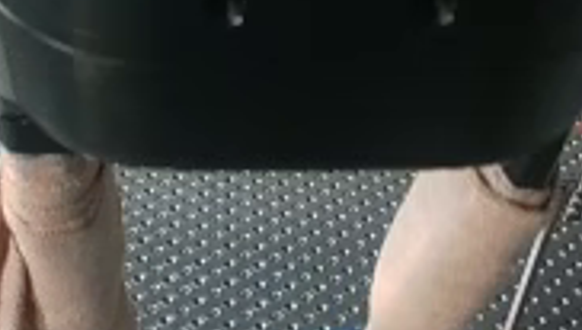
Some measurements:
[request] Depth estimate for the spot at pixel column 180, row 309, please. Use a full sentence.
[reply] The distance from the camera to the spot at pixel column 180, row 309 comes out to 608 mm.
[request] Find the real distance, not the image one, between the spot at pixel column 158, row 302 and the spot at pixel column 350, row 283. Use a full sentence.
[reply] The distance of the spot at pixel column 158, row 302 from the spot at pixel column 350, row 283 is about 129 mm.
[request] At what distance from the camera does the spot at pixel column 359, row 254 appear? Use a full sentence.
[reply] The distance from the camera to the spot at pixel column 359, row 254 is 674 mm.
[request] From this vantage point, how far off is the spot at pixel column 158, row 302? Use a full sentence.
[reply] The spot at pixel column 158, row 302 lies at roughly 611 mm from the camera.
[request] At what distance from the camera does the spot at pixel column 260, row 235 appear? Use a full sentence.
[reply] The z-distance from the camera to the spot at pixel column 260, row 235 is 681 mm.
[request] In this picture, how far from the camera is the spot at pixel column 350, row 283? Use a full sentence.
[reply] The spot at pixel column 350, row 283 lies at roughly 647 mm from the camera.
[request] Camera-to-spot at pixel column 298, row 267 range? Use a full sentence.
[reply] Along the camera's viewing axis, the spot at pixel column 298, row 267 is 656 mm out.
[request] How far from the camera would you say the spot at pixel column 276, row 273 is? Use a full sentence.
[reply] The depth of the spot at pixel column 276, row 273 is 647 mm.
